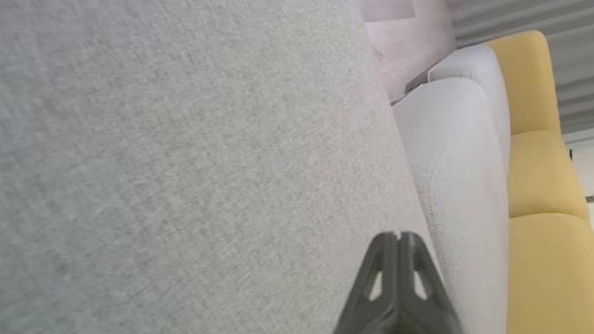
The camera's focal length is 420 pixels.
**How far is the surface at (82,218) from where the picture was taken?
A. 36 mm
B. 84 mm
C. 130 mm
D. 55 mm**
C. 130 mm

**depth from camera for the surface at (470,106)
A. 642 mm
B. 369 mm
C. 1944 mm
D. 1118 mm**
D. 1118 mm

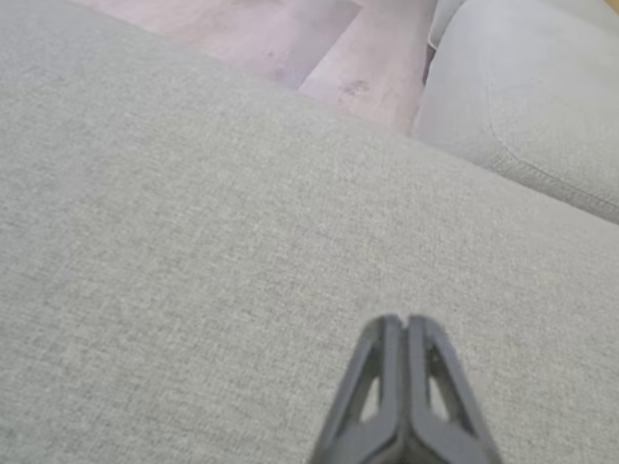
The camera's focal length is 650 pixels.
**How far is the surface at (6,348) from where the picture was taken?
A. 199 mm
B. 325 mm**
A. 199 mm

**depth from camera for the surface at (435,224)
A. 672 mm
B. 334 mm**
B. 334 mm

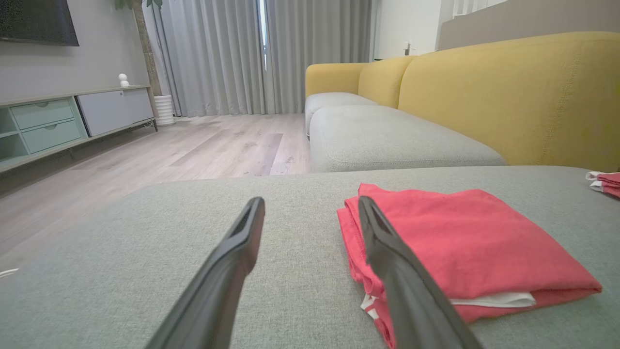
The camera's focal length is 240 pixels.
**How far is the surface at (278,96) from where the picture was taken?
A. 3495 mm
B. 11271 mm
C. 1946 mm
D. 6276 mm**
A. 3495 mm

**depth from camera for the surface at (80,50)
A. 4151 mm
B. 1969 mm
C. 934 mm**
B. 1969 mm

